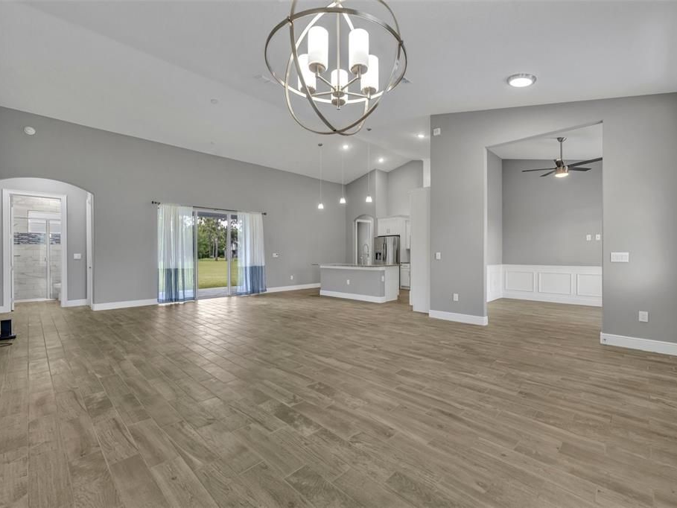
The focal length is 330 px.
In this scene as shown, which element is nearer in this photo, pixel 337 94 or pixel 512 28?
pixel 337 94

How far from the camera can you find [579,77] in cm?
353

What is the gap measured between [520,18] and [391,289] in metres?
5.66

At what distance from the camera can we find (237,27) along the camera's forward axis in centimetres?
335

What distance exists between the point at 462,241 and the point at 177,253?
235 inches

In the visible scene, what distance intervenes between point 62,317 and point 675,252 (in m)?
8.89

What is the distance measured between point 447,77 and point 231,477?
14.4 feet

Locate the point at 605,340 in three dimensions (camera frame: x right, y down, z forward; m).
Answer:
(3.28, 1.06, 3.90)

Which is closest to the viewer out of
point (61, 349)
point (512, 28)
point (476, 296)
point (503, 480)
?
point (503, 480)

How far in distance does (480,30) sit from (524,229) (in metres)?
5.61

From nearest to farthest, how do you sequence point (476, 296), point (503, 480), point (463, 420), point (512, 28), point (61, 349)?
1. point (503, 480)
2. point (463, 420)
3. point (512, 28)
4. point (61, 349)
5. point (476, 296)

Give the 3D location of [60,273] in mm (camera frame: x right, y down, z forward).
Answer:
(-6235, 446, 7766)

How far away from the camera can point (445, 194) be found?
5.35 meters

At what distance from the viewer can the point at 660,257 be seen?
359 centimetres

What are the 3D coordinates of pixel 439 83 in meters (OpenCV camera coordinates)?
(1.27, -2.15, 4.10)

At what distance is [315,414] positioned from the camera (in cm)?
231

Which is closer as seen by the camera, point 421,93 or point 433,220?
point 421,93

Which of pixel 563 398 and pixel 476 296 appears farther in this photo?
pixel 476 296

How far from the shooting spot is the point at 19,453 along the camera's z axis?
76.6 inches

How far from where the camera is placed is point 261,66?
13.3ft

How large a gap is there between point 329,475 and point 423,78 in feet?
13.7

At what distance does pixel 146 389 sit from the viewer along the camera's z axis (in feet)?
9.17

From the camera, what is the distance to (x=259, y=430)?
212cm
